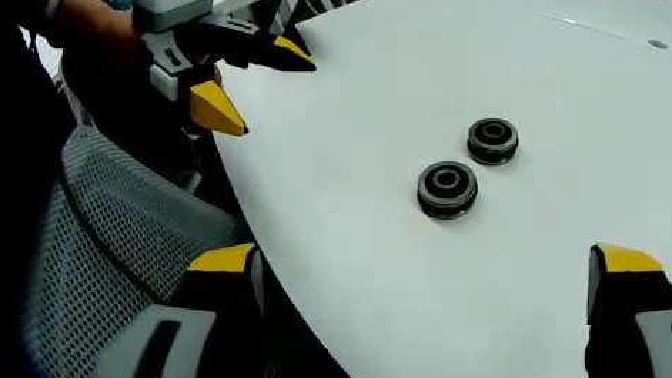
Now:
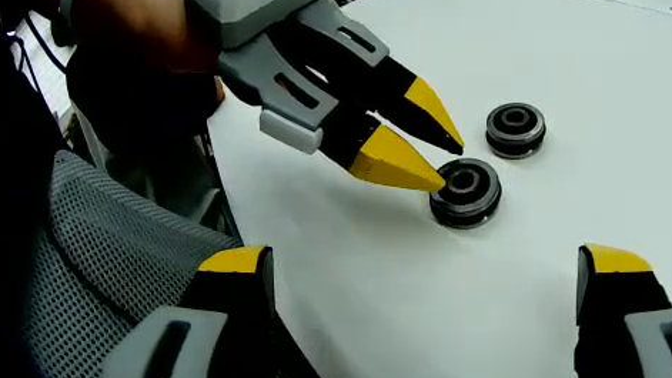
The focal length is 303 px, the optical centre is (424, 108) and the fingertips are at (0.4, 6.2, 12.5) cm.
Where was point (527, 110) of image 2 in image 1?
[504, 125]
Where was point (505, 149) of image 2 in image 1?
[483, 156]
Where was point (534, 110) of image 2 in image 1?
[510, 126]
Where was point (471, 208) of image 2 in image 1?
[451, 202]
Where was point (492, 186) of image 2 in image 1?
[470, 185]
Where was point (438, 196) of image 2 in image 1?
[424, 189]
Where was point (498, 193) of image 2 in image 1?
[474, 192]
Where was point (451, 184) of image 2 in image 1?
[436, 181]
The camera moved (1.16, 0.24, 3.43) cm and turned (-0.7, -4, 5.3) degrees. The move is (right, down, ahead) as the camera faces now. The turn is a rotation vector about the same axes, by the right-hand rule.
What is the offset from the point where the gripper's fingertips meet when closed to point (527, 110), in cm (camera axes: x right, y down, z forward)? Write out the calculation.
Same point in image 1: (504, 125)
Lens distortion: small
Without the rotation = (504, 125) rotated by (0.7, 4, -5.3) degrees = (528, 113)
Shift in y = 113 − 110 = 3 px, too small to triangulate
Depth by eye ≈ 21.4 cm
Right of the camera ≈ 7.5 cm
Down from the camera ≈ 0.2 cm
From the fingertips = (right, down, depth) − fingertips = (7.5, 0.2, 21.4) − (0.4, 6.2, 12.5) = (7.1, -6.0, 8.9) cm
Would the fingertips close on that exact spot? no
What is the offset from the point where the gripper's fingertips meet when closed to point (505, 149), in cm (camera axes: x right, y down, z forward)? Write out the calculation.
Same point in image 1: (483, 156)
Lens distortion: small
Without the rotation = (483, 156) rotated by (0.7, 4, -5.3) degrees = (509, 146)
Shift in x = 509 − 505 = 4 px, too small to triangulate
Depth by eye ≈ 20.1 cm
Right of the camera = (x − centre x) × depth / focal length = (505 − 424) × 20.1 / 303 = 5.4 cm
Down from the camera = (y − centre y) × depth / focal length = (149 − 108) × 20.1 / 303 = 2.7 cm
From the fingertips = (right, down, depth) − fingertips = (5.4, 2.7, 20.1) − (0.4, 6.2, 12.5) = (5.0, -3.5, 7.6) cm
Would the fingertips close on that exact spot? no
